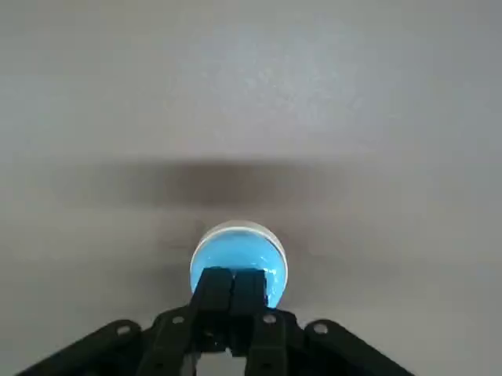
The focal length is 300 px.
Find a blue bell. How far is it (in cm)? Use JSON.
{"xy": [239, 257], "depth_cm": 17.2}
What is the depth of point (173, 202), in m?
0.194
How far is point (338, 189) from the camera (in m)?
0.193
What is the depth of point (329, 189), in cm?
19.3
